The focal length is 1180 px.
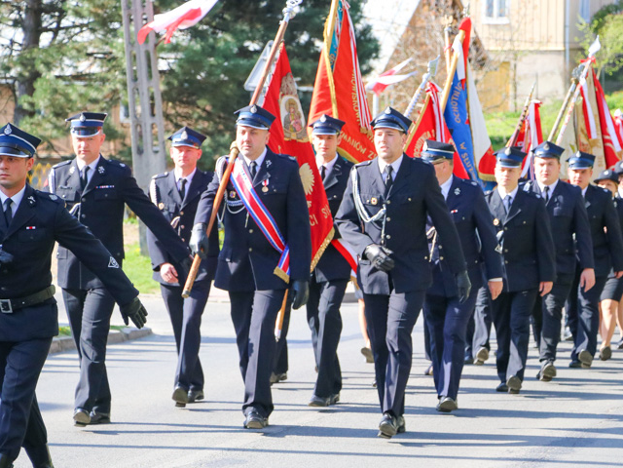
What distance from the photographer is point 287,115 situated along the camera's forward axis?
9787 millimetres

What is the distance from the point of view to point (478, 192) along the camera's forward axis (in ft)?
31.4

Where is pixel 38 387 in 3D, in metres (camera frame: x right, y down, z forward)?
(-2.31, 1.30, 9.97)

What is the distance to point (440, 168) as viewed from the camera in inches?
380

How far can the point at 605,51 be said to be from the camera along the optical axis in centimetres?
4396

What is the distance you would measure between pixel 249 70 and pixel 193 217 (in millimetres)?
16186

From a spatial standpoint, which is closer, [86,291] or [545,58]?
[86,291]

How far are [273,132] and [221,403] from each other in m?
2.18

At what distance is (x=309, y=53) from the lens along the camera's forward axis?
27.2 meters

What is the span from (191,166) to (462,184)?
2.22 metres

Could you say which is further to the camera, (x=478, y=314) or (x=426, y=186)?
(x=478, y=314)

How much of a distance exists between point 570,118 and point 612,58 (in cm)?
3226

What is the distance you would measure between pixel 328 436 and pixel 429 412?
1.29 meters

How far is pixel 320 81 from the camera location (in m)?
11.1

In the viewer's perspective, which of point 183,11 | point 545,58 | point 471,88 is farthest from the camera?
point 545,58

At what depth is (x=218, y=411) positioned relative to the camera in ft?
29.2

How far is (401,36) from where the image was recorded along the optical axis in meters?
36.3

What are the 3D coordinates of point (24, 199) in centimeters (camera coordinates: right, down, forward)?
(-147, -18, 603)

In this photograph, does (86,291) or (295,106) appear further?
(295,106)

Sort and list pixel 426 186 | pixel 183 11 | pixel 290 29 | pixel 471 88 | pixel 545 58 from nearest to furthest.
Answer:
pixel 426 186 → pixel 471 88 → pixel 183 11 → pixel 290 29 → pixel 545 58

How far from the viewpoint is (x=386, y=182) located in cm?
820

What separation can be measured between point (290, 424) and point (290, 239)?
1.36 m

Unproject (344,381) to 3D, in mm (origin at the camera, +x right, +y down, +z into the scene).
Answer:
(291, 1318, 10531)
